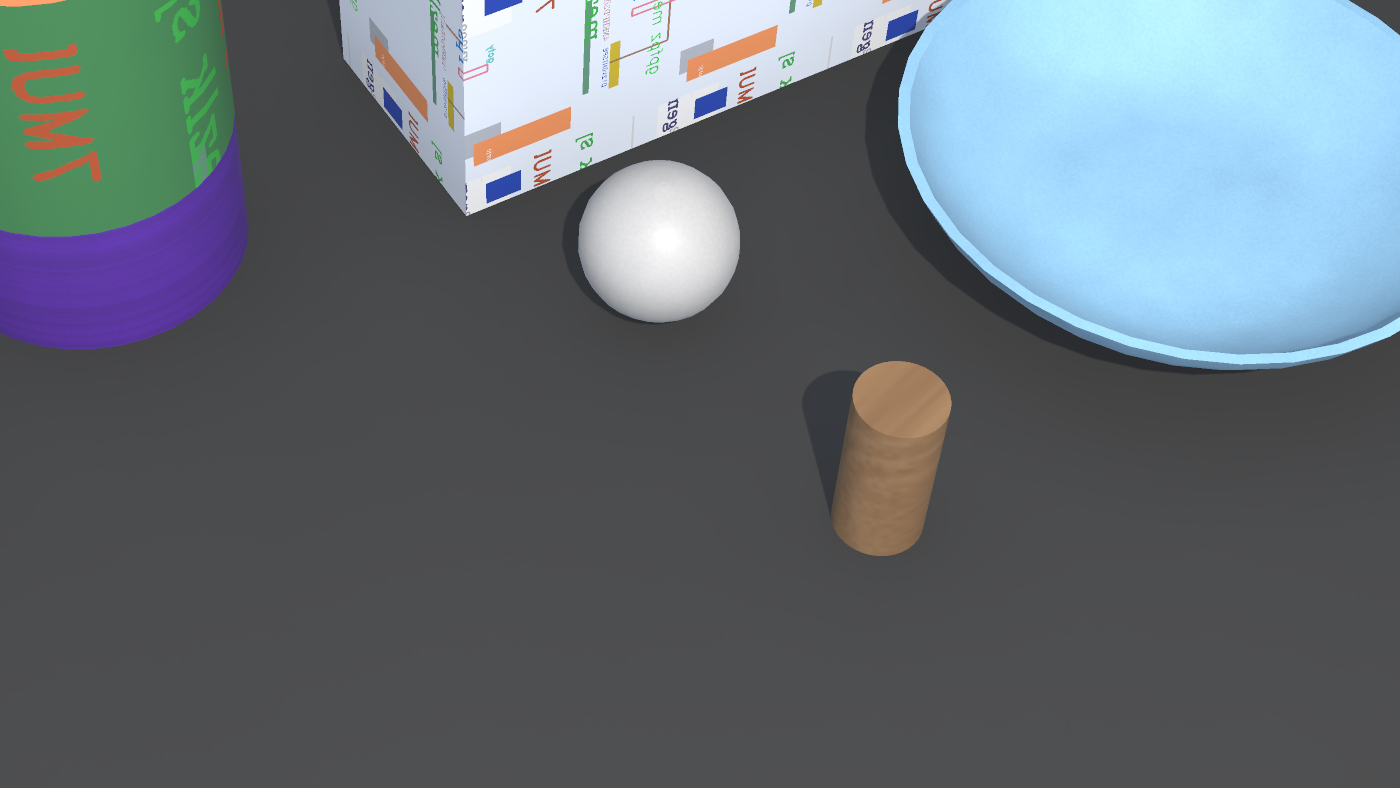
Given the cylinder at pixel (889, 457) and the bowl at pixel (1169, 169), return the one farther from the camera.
the bowl
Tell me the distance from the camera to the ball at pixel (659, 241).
551 mm
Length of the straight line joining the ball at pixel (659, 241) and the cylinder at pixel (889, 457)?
82 mm
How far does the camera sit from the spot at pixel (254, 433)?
551 mm
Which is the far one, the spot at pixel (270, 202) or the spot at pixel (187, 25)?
the spot at pixel (270, 202)
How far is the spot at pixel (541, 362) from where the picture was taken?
571 mm
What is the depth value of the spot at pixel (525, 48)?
567 mm
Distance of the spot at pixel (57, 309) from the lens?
552 mm
